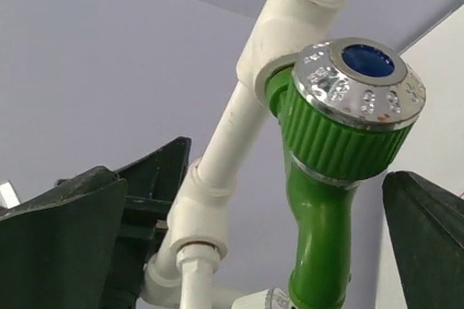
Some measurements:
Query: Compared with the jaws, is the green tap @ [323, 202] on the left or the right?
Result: right
